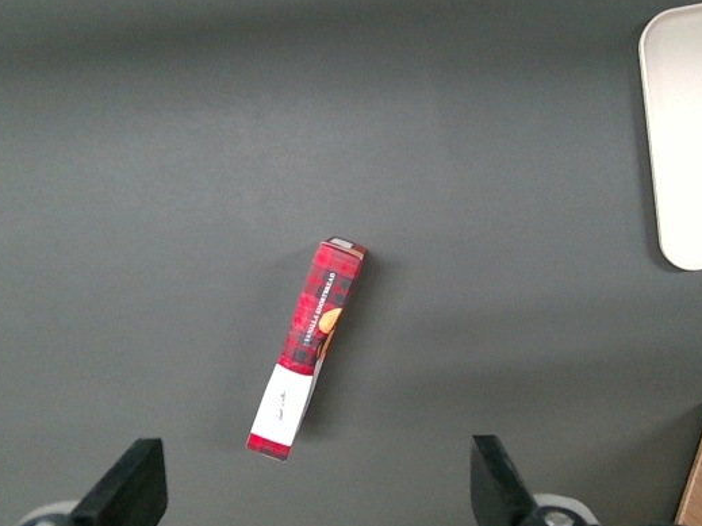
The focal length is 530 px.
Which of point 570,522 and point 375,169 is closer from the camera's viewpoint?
point 570,522

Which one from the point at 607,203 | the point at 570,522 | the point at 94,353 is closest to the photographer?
the point at 570,522

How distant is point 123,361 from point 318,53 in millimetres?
395

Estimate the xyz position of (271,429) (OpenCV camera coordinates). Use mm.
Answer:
(-76, 158, 494)

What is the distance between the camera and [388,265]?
1.832ft

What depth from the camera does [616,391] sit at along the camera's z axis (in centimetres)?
56.0

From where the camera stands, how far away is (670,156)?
0.535 metres

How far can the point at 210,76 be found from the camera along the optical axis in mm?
551

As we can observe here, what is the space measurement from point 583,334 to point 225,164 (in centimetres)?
42.2

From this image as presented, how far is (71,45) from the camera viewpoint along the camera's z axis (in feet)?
1.817

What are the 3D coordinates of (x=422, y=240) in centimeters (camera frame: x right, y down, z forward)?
(7.5, -2.4, 55.4)

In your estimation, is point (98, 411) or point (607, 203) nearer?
point (607, 203)

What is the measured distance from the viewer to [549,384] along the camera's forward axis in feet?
1.849

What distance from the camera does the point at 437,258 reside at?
55.5 centimetres

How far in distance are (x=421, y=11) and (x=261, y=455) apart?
51.4 cm

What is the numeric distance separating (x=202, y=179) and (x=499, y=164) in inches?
12.33

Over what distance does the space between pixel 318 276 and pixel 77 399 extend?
33.0cm

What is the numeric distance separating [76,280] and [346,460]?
14.14 inches

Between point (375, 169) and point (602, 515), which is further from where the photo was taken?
point (602, 515)

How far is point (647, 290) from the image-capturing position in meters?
0.549

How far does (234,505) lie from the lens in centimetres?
59.1

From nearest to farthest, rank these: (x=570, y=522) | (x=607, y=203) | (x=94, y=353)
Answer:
(x=570, y=522) < (x=607, y=203) < (x=94, y=353)

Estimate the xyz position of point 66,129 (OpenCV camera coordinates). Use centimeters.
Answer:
(-30.4, -14.3, 56.2)
